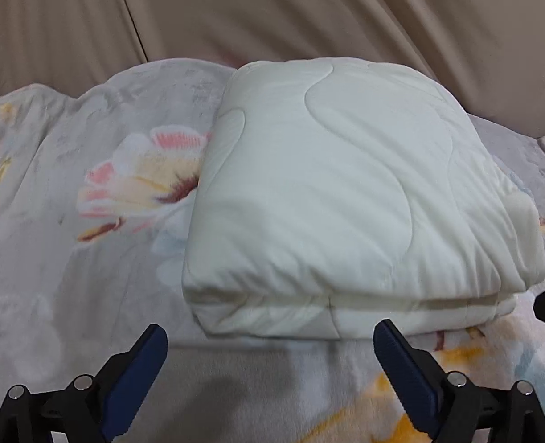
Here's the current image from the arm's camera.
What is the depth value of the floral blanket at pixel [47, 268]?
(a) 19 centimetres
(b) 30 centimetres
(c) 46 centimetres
a
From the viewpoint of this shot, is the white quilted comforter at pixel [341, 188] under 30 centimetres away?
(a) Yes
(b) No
a
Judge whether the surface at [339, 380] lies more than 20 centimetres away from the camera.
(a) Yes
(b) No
b
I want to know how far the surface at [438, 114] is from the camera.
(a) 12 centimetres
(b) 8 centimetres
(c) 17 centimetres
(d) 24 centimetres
c
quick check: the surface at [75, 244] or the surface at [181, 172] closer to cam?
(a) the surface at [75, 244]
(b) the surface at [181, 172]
a
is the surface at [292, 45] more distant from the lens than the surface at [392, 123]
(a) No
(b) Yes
b
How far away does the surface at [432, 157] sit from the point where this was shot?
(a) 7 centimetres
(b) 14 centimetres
b
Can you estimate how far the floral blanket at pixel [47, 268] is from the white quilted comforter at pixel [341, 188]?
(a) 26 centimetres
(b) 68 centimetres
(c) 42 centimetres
a
